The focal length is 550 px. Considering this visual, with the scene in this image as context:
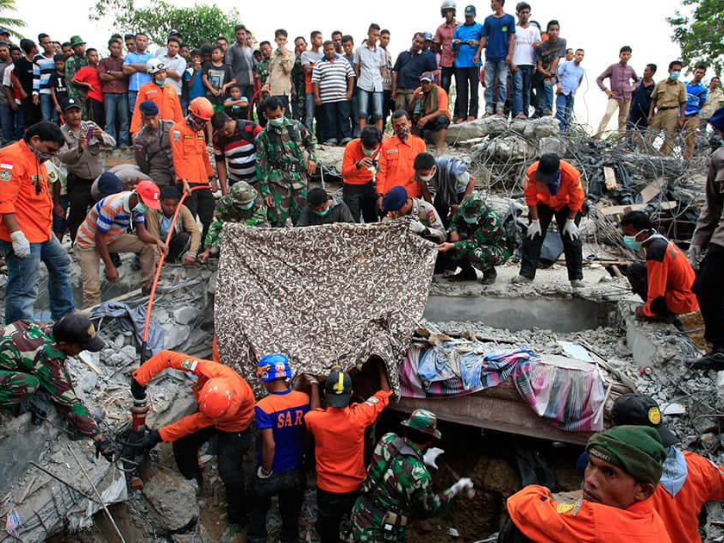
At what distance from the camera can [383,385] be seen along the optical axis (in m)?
4.69

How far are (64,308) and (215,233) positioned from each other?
166cm

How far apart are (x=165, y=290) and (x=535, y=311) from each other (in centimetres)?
418

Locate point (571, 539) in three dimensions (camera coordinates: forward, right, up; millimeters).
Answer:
(2250, 867, -1104)

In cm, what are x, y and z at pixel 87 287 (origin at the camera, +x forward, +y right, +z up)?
(593, -289, -17)

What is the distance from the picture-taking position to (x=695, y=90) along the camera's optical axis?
1002 centimetres

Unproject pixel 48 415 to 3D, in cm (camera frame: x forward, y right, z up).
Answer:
(429, -238, -110)

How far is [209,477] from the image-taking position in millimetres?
5517

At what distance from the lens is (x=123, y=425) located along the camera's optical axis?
4.88 m

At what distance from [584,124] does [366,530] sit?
851 cm

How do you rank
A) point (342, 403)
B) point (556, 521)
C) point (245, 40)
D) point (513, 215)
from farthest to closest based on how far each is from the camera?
point (245, 40) → point (513, 215) → point (342, 403) → point (556, 521)

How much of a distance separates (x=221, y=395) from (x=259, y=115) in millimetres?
6791

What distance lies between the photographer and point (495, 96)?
384 inches

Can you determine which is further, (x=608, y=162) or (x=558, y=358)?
(x=608, y=162)

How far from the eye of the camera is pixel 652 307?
4.93 metres

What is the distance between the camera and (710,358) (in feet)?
14.2

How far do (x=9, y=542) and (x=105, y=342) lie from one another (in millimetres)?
2131

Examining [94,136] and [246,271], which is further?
[94,136]

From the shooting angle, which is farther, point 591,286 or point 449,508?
point 591,286

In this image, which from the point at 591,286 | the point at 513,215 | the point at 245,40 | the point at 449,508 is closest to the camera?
the point at 449,508

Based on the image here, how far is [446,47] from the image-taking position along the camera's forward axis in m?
9.32

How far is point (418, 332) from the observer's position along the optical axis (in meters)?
4.94

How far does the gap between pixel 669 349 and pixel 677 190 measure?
17.3 ft
